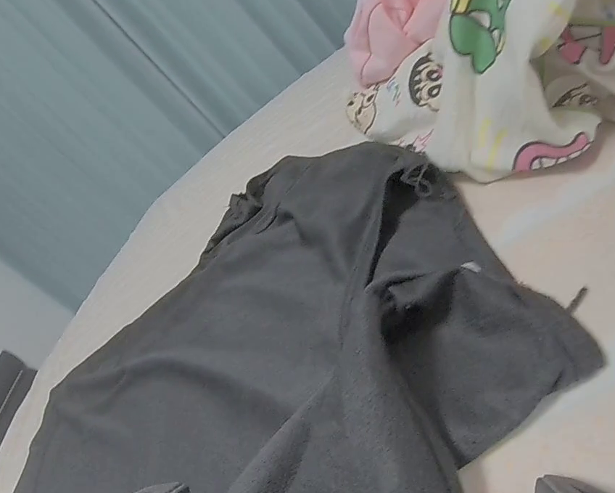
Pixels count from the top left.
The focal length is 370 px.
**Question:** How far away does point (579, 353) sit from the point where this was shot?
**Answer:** 0.09 metres

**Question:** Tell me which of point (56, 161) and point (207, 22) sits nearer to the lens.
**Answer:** Point (207, 22)

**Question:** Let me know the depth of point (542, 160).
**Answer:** 0.15 metres

